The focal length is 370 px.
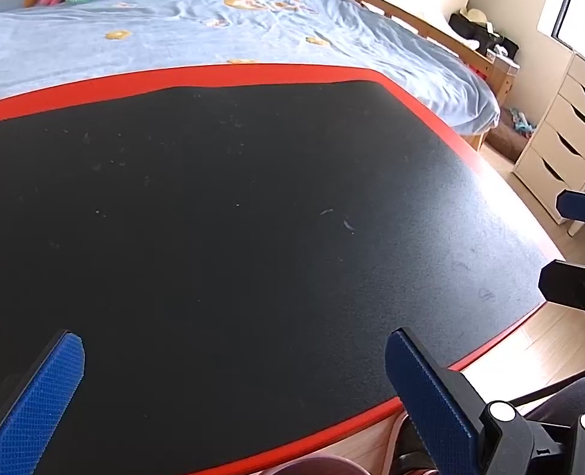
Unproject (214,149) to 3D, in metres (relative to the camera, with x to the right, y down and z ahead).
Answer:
(-0.082, -0.095, 0.384)

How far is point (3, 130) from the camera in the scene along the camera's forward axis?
340mm

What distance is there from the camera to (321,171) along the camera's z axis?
1.293 ft

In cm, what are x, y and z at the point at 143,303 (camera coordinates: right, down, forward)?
(-10.8, 4.9, 24.9)

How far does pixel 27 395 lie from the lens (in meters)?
0.067

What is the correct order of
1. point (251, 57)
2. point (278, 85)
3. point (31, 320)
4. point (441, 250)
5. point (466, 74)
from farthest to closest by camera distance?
point (466, 74), point (251, 57), point (278, 85), point (441, 250), point (31, 320)

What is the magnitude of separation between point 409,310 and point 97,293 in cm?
25.0

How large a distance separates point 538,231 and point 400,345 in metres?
0.440

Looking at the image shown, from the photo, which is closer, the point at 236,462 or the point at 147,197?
the point at 236,462

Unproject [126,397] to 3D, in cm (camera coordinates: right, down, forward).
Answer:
(-10.3, 10.4, 20.2)

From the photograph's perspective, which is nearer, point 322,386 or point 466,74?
point 322,386

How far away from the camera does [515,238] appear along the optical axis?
0.398 m

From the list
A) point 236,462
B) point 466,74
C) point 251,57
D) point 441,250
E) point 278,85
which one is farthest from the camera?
point 466,74

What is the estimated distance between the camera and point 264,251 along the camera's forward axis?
1.001ft

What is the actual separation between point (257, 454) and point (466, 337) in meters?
0.201

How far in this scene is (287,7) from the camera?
1.120 meters

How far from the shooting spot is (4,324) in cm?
20.4

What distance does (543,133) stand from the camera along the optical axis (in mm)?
1300

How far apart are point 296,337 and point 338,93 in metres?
0.409

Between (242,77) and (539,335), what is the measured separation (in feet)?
3.553

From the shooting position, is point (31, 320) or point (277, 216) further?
point (277, 216)

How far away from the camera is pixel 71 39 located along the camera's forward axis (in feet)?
2.295

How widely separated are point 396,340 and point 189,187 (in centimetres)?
27.4
